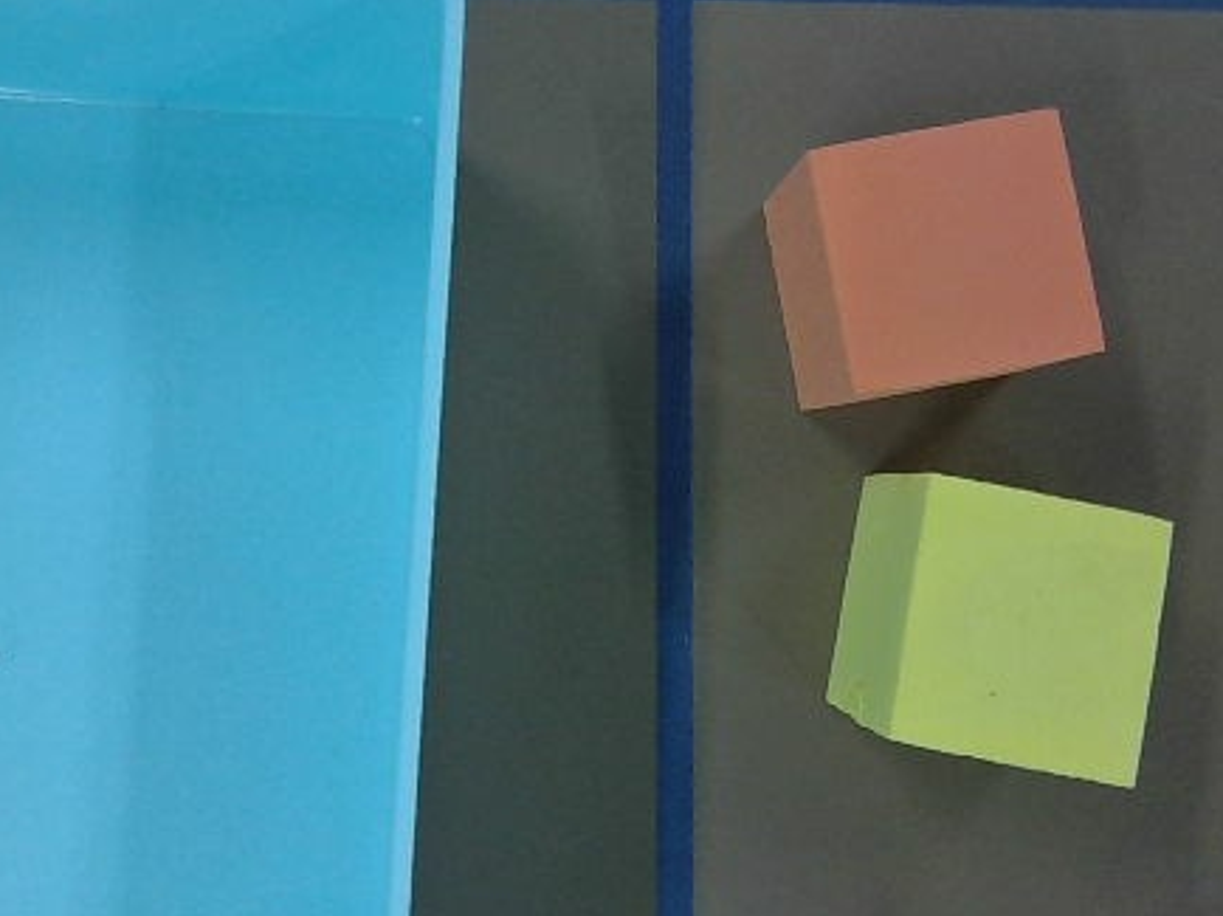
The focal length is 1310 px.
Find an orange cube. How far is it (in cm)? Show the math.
Position in the image: (931, 260)
Edge pixels: (780, 285), (1079, 230)
Apparent size = sqrt((1079 - 780)^2 + (285 - 230)^2) = 304 px
True size ≈ 7.7 cm
Distance from the camera = focal length * true size / apparent size = 1310 * 7.7 / 304 = 33.2 cm
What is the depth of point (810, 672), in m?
0.36
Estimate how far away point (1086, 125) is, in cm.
37.6
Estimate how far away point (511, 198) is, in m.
0.37
